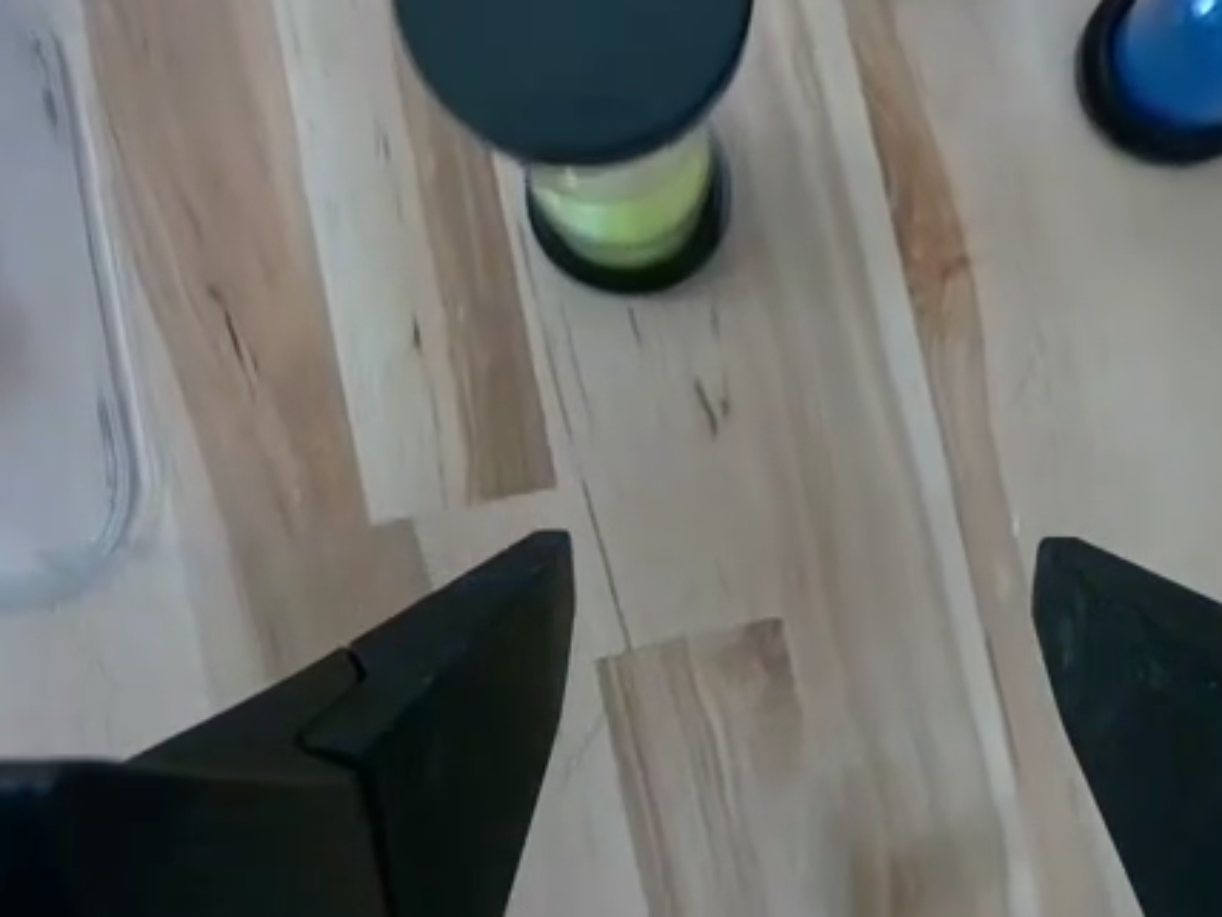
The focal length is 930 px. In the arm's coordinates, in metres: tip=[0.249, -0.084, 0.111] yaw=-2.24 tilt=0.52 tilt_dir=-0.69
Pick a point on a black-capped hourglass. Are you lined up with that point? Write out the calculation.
Black-capped hourglass: at (578, 81)
Spot straight below the gripper: (761, 591)
Error right in the image: about -0.028 m
Error up in the image: about 0.063 m
Image right, in the arm's axes = (cos(yaw), sin(yaw)) = (cos(-2.24), sin(-2.24)) = (-0.620, -0.784)
Image up, in the arm's axes = (-sin(yaw), cos(yaw)) = (0.784, -0.620)
Move = error right * image right + error up * image up = -0.028 * (-0.620, -0.784) + 0.063 * (0.784, -0.620) = (0.067, -0.017) m
Goal = tip + move = (0.249, -0.084) + (0.067, -0.017) = (0.316, -0.101) m
Length of the move = sqrt(0.067^2 + (-0.017)^2) = 0.069 m
Lined up (within 0.02 m)? 0.069 >= 0.02, so no
